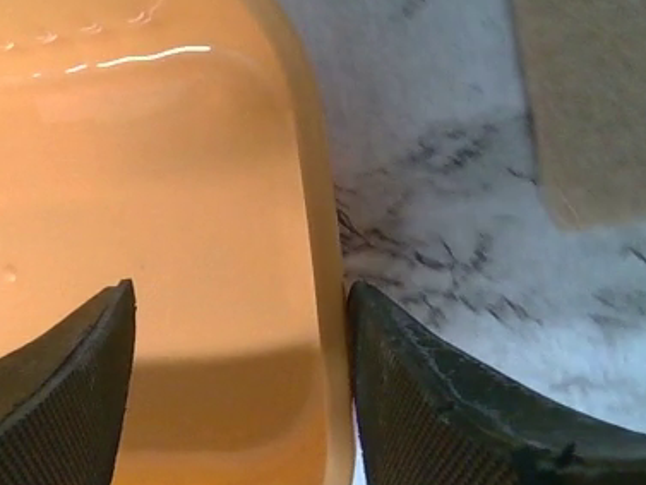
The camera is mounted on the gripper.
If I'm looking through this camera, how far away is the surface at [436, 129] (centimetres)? Roughly 19.7 centimetres from the viewpoint.
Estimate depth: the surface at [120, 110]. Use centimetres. The surface at [120, 110] sits about 19.9 centimetres away.
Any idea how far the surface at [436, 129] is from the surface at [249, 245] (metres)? 0.064 metres
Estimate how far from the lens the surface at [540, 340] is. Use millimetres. Looks like 199 millimetres.
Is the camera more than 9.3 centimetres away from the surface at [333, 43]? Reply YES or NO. YES.
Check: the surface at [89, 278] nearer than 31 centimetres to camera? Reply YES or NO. YES.
